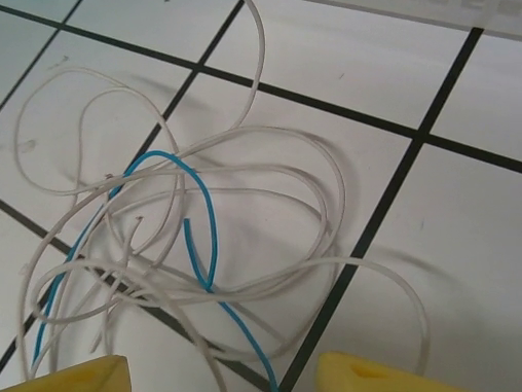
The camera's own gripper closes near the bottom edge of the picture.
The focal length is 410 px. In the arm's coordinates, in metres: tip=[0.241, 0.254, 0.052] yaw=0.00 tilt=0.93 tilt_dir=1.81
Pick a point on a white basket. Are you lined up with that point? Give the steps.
White basket: at (502, 4)
Spot straight below the gripper: (262, 385)
Error right in the image ~ 0.089 m
Error up in the image ~ 0.106 m
Image right, in the arm's axes = (cos(yaw), sin(yaw)) = (cos(0.00), sin(0.00)) = (1.000, 0.000)
Image up, in the arm's axes = (-sin(yaw), cos(yaw)) = (0.000, 1.000)
Move = error right * image right + error up * image up = 0.089 * (1.000, 0.000) + 0.106 * (0.000, 1.000) = (0.089, 0.106) m
Target = tip + move = (0.241, 0.254) + (0.089, 0.106) = (0.330, 0.360) m
Length of the move = sqrt(0.089**2 + 0.106**2) = 0.138 m
Lined up (within 0.02 m)? 0.138 >= 0.02, so no
